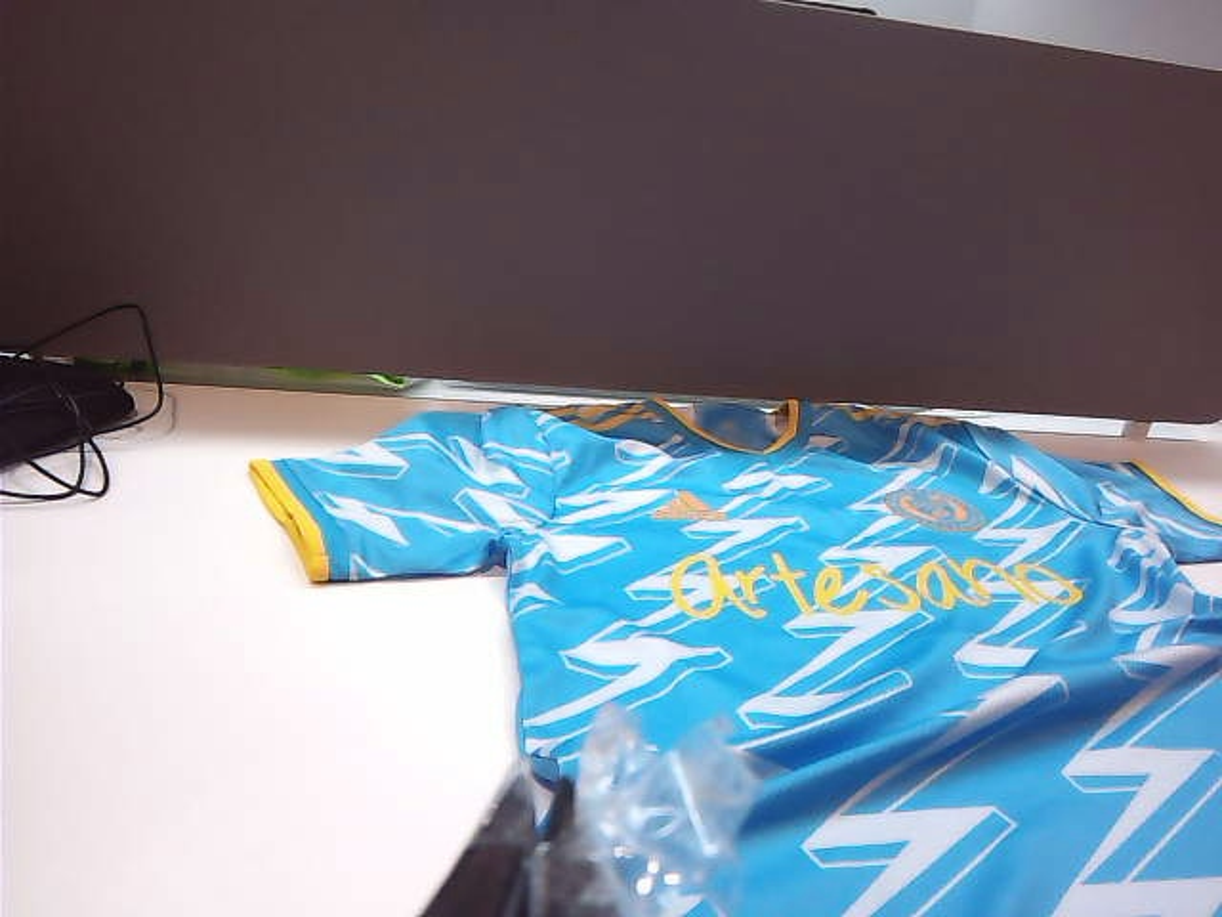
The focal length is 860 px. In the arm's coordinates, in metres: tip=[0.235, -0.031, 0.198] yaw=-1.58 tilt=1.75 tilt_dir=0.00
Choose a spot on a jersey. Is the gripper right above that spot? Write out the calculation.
Jersey: pixel (821, 633)
Spot straight below the gripper: below the image
Error right in the image: about 0.131 m
Error up in the image: about 0.344 m
Image right, in the arm's axes = (cos(yaw), sin(yaw)) = (cos(-1.58), sin(-1.58)) = (-0.009, -1.000)
Image up, in the arm's axes = (-sin(yaw), cos(yaw)) = (1.000, -0.009)
Move = error right * image right + error up * image up = 0.131 * (-0.009, -1.000) + 0.344 * (1.000, -0.009) = (0.343, -0.134) m
Goal = tip + move = (0.235, -0.031) + (0.343, -0.134) = (0.578, -0.165) m
Distance to move = sqrt(0.343^2 + (-0.134)^2) = 0.368 m
Lined up (within 0.02 m)? 0.368 >= 0.02, so no
